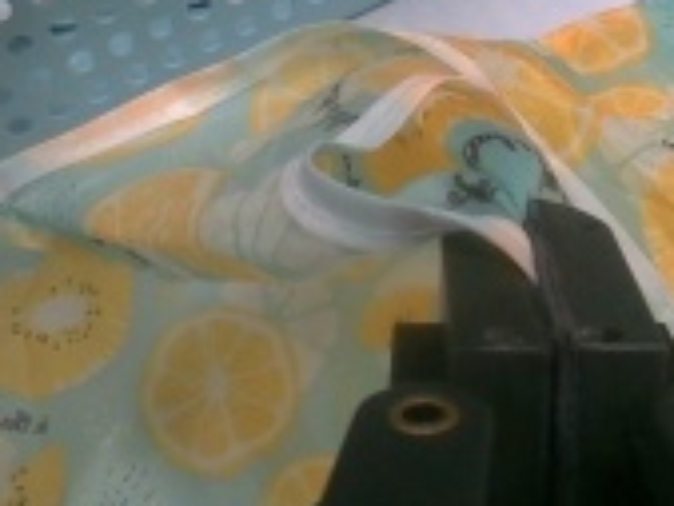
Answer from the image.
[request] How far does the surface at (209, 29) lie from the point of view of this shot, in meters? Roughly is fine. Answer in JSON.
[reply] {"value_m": 0.32}
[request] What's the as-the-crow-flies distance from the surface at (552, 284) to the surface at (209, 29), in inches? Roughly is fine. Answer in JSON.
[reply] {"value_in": 10}
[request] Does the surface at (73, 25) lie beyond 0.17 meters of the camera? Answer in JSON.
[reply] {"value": true}
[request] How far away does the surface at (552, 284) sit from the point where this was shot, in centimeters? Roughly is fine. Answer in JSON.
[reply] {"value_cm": 9}
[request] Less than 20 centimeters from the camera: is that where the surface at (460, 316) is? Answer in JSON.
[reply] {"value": true}
